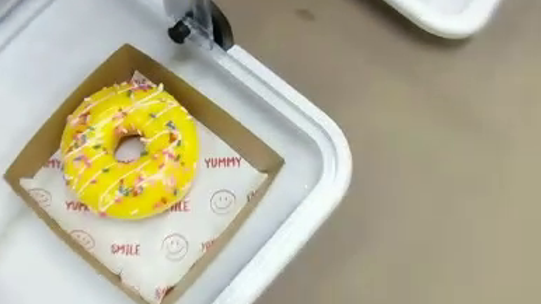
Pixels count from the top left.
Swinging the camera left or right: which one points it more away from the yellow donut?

right

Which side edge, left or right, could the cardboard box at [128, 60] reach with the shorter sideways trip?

left

